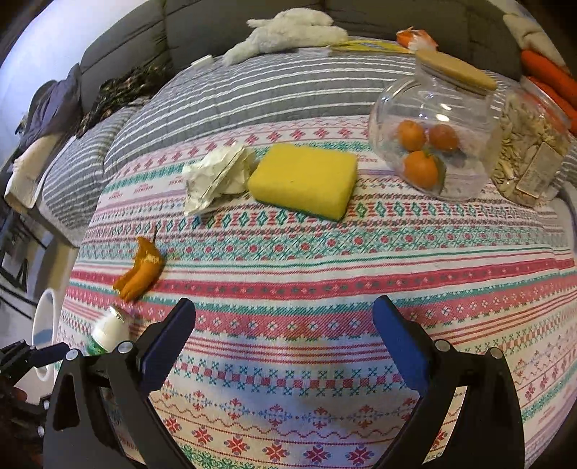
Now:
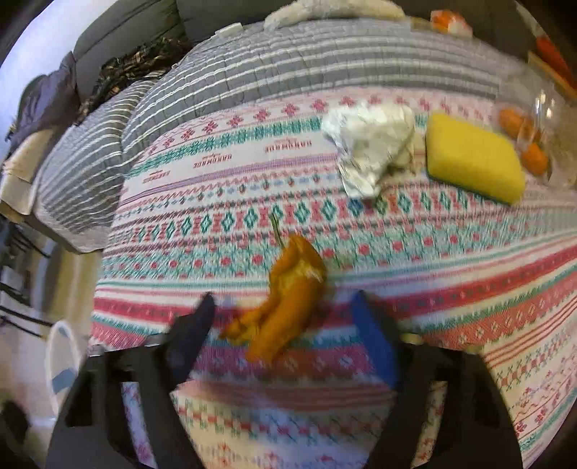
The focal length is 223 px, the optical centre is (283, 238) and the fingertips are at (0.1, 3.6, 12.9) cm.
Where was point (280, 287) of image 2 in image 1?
[139, 265]
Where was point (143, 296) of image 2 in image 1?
[94, 268]
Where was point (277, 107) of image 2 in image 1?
[187, 149]
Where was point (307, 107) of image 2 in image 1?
[204, 149]
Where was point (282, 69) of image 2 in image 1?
[201, 115]
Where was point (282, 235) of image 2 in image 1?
[156, 238]
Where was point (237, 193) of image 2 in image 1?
[146, 212]
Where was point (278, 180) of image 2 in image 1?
[167, 204]
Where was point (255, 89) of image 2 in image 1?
[183, 132]
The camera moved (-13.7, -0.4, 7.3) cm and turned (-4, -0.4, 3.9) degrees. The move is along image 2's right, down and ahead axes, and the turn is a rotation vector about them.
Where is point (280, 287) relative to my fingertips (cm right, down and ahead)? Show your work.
In image 1: (139, 265)
Lens distortion: too large to triangulate
Depth by eye ≈ 11.7 cm
Right of the camera = (x − centre x) × depth ÷ focal length = (280 − 283) × 11.7 ÷ 223 = -0.2 cm
Down from the camera = (y − centre y) × depth ÷ focal length = (287 − 238) × 11.7 ÷ 223 = 2.6 cm
From the fingertips = (right, down, depth) − fingertips = (-0.2, 2.6, 11.7) − (0.1, 3.6, 12.9) = (-0.3, -1.0, -1.2) cm
Between the fingers? maybe
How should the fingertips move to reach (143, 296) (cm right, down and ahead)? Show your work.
In image 1: (94, 268)
Lens distortion: too large to triangulate
Depth by eye ≈ 14.4 cm
Right of the camera ≈ -10.9 cm
Down from the camera ≈ 4.5 cm
From the fingertips = (right, down, depth) − fingertips = (-10.9, 4.5, 14.4) − (0.1, 3.6, 12.9) = (-11.0, 0.9, 1.5) cm
Between the fingers? no
